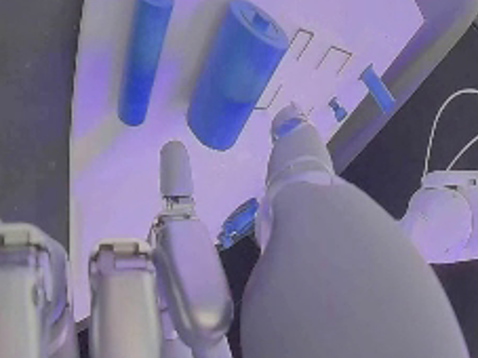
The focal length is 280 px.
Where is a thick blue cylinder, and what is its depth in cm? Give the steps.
Position in the image: (234, 74)
Opposite edges: (201, 61), (261, 91)
Apparent span = sqrt((261 - 201)^2 + (91 - 61)^2) = 67 px
Actual span ≈ 3.3 cm
Depth = focal length * actual span / apparent span = 280 * 3.3 / 67 = 13.8 cm
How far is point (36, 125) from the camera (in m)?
0.107
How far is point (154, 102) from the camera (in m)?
0.142
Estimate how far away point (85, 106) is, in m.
0.114
